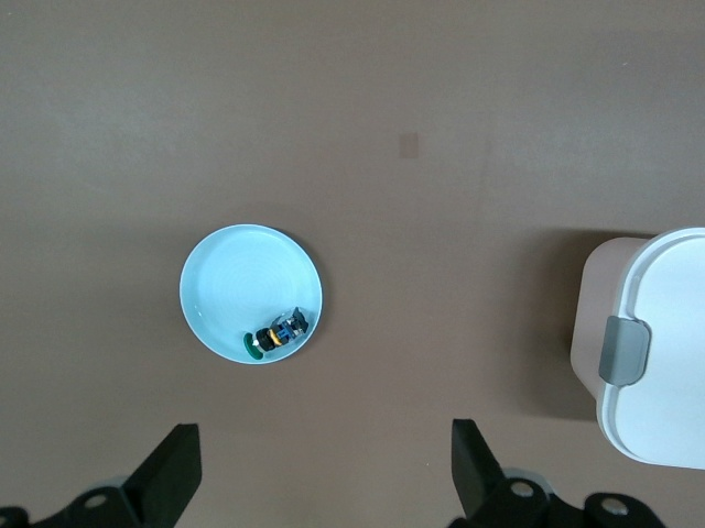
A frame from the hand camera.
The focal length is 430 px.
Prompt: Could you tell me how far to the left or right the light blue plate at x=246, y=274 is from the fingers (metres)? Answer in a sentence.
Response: Lining my fingers up with the light blue plate at x=246, y=274 takes a sideways move of 0.134 m left.

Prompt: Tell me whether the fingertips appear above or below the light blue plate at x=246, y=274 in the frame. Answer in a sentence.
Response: The fingertips appear below the light blue plate at x=246, y=274 in the frame.

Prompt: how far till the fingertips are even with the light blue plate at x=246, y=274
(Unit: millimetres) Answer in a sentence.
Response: Looking down the gripper's axis, the fingertips are behind the light blue plate at x=246, y=274 by 396 mm.

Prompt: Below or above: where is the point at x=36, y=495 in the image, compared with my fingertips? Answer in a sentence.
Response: In the image, the point at x=36, y=495 is below the fingertips.

